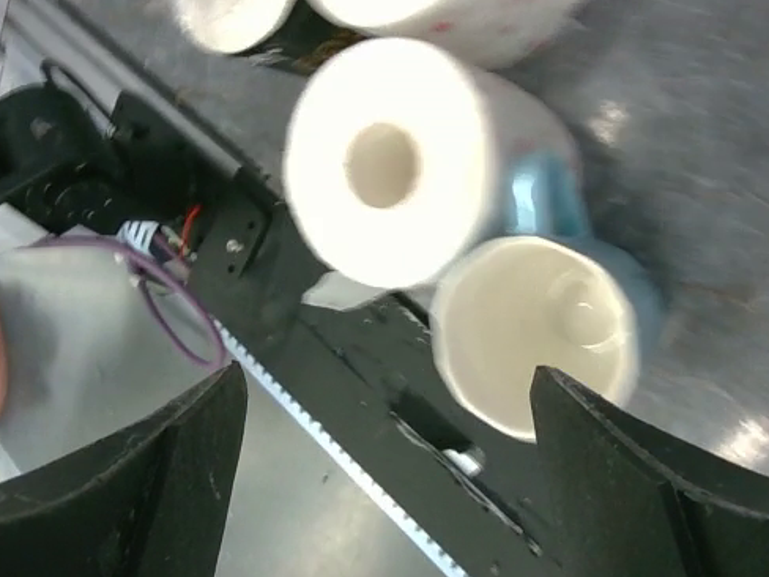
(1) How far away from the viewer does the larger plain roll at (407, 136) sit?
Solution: 26.7 cm
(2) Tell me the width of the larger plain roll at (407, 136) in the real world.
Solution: 11.2 cm
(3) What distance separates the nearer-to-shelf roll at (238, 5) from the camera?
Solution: 31.8 cm
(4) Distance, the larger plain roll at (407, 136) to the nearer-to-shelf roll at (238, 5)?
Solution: 12.9 cm
